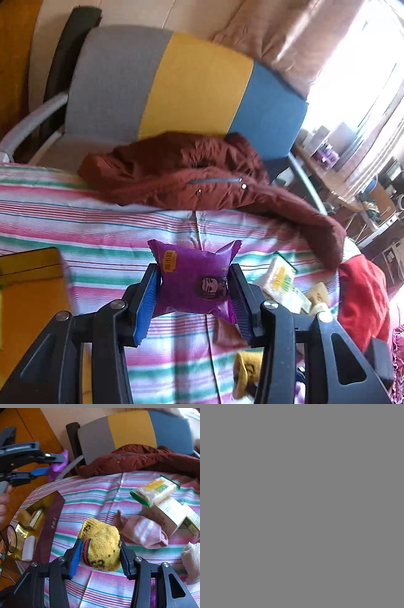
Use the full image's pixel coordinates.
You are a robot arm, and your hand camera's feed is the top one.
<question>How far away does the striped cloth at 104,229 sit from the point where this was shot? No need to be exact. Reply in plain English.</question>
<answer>Depth: 28 cm.</answer>
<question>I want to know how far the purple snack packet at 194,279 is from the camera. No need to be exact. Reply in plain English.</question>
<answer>11 cm.</answer>
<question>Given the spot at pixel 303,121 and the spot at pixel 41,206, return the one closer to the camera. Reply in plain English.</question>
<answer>The spot at pixel 41,206, it seems.</answer>
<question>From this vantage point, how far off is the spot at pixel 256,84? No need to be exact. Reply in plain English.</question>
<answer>Estimated at 72 cm.</answer>
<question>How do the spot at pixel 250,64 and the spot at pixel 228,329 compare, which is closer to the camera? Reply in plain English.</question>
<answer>The spot at pixel 228,329 is closer to the camera.</answer>
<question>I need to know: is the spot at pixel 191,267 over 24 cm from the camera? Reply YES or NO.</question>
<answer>NO</answer>
